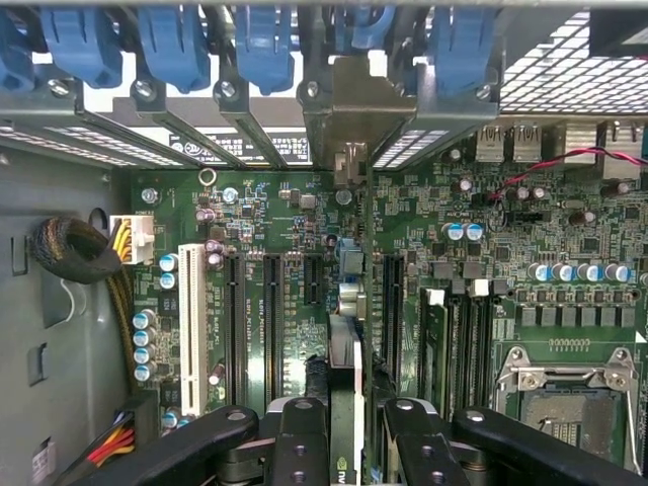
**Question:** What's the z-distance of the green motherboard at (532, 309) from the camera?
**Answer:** 205 mm.

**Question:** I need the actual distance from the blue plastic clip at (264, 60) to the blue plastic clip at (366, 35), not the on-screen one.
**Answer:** 23 mm.

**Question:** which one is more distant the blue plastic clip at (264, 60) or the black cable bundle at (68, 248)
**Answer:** The black cable bundle.

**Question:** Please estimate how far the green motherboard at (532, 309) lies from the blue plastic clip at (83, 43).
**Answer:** 214 mm.

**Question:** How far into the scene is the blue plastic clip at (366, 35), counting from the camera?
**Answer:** 87 mm.

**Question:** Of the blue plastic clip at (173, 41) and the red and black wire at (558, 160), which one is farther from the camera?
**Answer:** The red and black wire.

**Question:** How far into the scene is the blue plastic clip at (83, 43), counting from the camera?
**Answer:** 81 mm.

